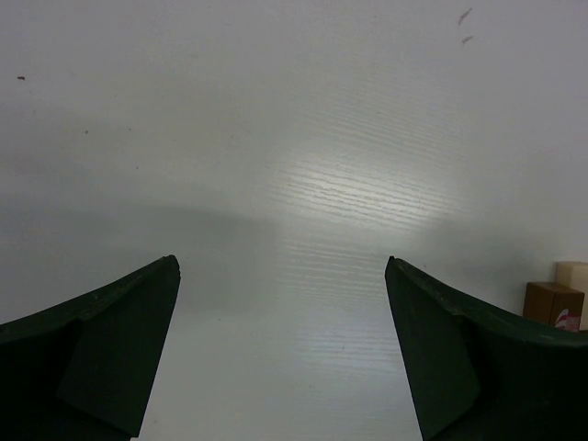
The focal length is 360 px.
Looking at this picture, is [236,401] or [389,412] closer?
[236,401]

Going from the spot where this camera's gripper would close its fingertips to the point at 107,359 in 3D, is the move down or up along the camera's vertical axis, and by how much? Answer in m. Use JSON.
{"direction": "down", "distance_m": 0.018}

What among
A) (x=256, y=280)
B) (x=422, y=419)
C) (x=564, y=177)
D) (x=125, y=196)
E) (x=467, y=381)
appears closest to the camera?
(x=467, y=381)

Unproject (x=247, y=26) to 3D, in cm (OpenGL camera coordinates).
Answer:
(-3.3, 13.1, -24.0)

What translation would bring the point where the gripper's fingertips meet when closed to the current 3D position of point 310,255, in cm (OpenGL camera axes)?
(1.7, -0.7, -11.8)

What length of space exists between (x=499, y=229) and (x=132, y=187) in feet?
0.94

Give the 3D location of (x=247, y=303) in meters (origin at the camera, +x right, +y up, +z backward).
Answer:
(-0.036, -0.060, -0.261)

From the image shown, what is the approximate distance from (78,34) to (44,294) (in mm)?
165

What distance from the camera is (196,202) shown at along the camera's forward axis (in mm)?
245

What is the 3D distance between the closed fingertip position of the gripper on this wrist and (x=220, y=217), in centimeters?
11.3

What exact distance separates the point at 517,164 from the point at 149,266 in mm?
297

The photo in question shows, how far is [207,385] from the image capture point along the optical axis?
26.1 centimetres

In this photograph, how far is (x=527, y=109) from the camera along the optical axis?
0.29 meters

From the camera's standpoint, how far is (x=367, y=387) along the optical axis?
290 mm

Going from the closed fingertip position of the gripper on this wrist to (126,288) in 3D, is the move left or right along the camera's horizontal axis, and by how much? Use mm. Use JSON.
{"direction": "left", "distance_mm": 44}

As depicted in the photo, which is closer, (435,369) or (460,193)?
(435,369)

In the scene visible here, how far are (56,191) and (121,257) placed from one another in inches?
2.26

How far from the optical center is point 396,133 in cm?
27.1

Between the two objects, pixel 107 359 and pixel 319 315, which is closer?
pixel 107 359

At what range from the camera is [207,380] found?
260mm

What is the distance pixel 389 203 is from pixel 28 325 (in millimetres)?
239

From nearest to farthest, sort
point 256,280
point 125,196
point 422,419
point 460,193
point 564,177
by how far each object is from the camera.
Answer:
point 422,419 < point 125,196 < point 256,280 < point 460,193 < point 564,177

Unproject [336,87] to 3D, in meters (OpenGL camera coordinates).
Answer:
(0.028, 0.095, -0.257)

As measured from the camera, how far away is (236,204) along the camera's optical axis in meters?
0.25

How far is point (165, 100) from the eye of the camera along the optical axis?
0.23 meters

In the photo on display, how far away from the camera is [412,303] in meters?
0.12

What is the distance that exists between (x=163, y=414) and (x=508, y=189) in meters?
0.32
